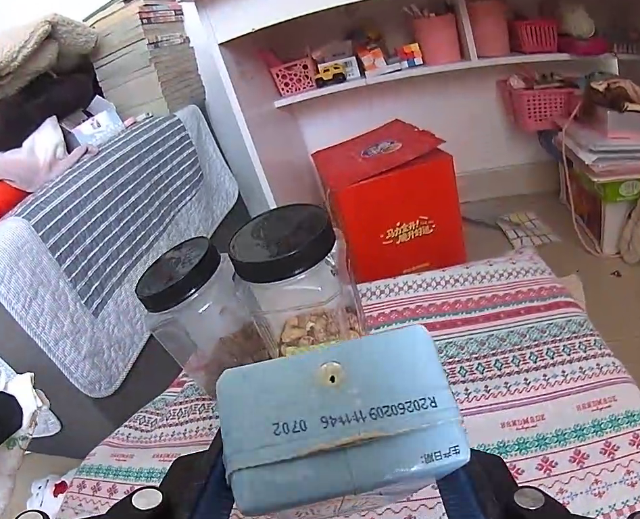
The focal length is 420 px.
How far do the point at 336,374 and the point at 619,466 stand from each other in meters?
0.299

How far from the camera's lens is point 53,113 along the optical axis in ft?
2.261

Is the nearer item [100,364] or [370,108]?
[100,364]

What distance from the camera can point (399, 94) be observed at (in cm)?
107.1

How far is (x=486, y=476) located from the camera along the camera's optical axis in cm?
7.7

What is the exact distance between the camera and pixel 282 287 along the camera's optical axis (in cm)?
33.4

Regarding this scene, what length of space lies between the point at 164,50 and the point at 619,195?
108.4cm

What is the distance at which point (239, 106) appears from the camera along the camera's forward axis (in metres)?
0.748

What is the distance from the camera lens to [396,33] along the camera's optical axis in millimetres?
924

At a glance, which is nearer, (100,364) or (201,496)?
(201,496)

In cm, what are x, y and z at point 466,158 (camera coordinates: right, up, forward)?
(42.2, 30.4, 114.8)

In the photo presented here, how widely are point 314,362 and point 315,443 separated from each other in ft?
0.058

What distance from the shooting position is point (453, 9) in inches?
31.96

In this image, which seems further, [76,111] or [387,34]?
[387,34]

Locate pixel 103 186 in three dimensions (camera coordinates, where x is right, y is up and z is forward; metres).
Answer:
(-0.376, 0.137, 0.651)

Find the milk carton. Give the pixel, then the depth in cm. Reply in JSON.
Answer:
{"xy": [337, 416], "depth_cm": 8.4}

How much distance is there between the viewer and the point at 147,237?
2.460 ft

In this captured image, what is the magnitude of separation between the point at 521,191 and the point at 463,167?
0.193 metres
